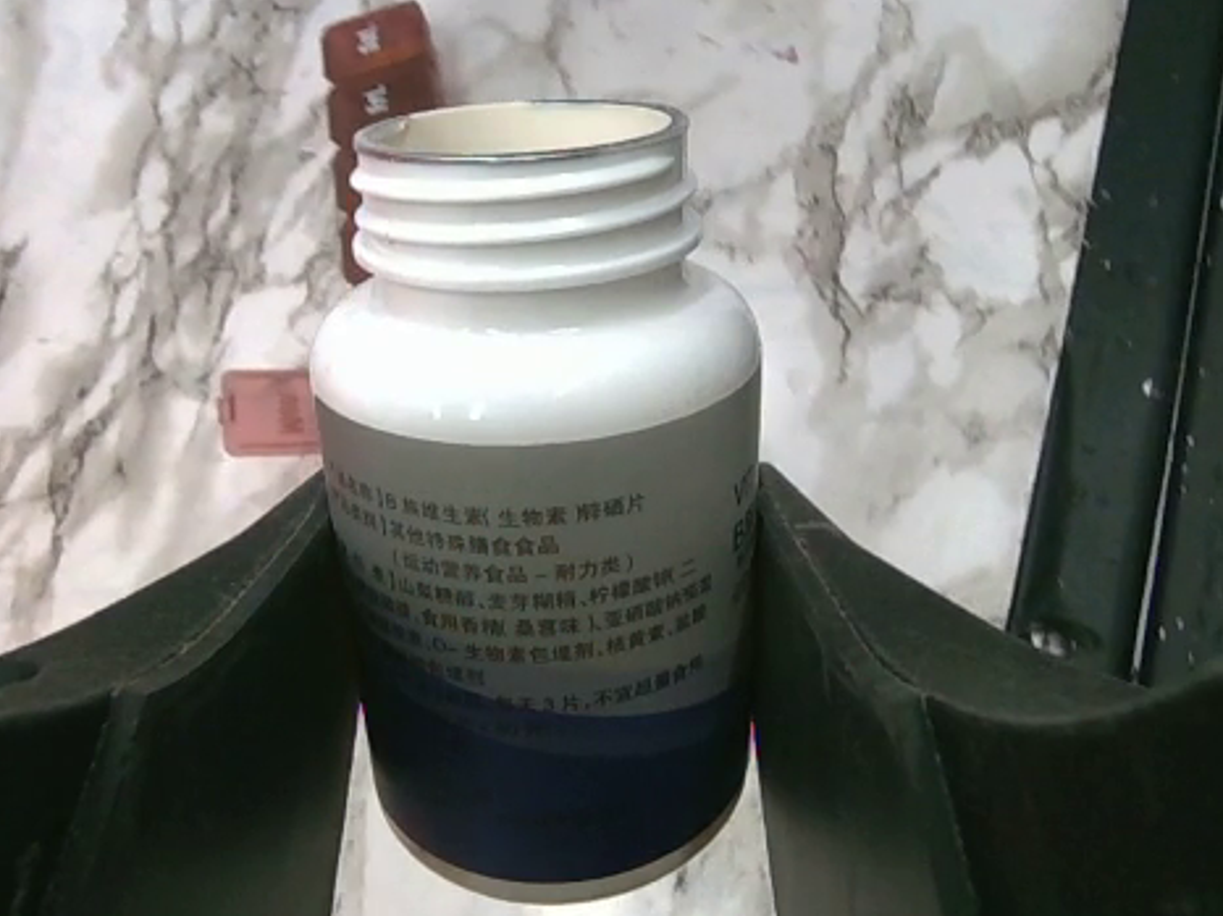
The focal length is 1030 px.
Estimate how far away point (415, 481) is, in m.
0.10
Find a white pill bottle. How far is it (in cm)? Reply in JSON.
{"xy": [536, 387], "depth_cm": 9.4}
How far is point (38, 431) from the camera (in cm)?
36.4
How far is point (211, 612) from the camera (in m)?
0.09
